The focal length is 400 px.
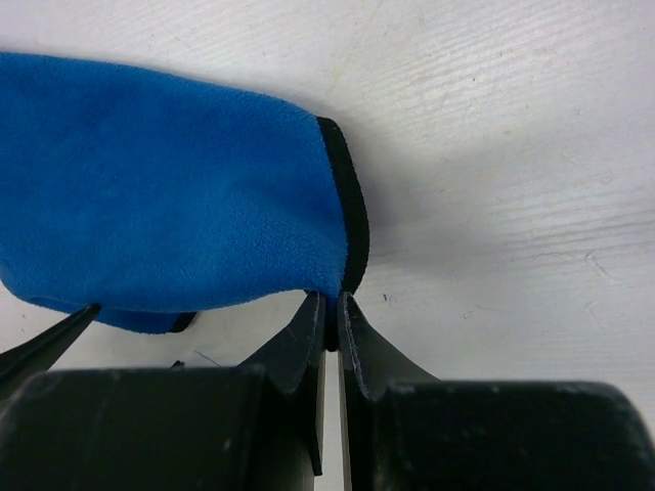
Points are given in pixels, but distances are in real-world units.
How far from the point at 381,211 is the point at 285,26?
0.10m

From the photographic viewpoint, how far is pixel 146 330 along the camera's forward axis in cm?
26.2

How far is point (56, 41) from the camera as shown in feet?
0.79

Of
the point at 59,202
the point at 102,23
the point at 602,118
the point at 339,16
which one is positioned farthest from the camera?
the point at 59,202

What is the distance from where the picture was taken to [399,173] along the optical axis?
0.20 meters

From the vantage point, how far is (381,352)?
9.1cm

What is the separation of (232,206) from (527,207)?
0.459 feet

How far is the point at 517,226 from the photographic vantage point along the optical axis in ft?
0.61

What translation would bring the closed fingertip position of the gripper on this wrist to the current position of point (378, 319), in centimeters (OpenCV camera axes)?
(2.5, 2.0, 7.5)

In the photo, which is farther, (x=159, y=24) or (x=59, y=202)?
(x=59, y=202)

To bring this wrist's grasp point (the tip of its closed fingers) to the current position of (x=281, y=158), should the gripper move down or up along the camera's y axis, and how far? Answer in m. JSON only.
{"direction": "up", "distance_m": 0.064}

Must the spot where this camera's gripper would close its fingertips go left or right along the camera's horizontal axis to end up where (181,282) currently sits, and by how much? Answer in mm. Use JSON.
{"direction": "left", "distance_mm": 79}

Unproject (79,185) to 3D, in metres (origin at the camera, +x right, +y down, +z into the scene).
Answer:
(-0.161, -0.042, 0.251)

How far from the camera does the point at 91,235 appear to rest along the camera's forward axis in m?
0.25

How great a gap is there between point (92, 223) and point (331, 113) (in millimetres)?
168

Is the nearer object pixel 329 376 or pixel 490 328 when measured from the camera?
pixel 490 328

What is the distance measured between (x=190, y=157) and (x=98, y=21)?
0.324 feet

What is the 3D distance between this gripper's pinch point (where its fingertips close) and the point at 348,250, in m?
0.05

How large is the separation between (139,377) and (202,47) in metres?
0.22

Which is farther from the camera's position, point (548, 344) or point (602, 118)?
point (548, 344)

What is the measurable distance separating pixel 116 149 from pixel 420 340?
0.680ft

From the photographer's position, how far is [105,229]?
248 millimetres

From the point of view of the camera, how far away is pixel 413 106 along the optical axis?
0.612 feet

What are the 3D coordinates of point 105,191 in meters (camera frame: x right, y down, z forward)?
(-0.141, -0.037, 0.245)

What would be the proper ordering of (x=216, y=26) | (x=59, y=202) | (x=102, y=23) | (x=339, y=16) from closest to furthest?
1. (x=339, y=16)
2. (x=216, y=26)
3. (x=102, y=23)
4. (x=59, y=202)

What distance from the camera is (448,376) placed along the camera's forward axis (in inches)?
8.66

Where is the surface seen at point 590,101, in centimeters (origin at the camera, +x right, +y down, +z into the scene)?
(10.5, -6.2, 16.4)
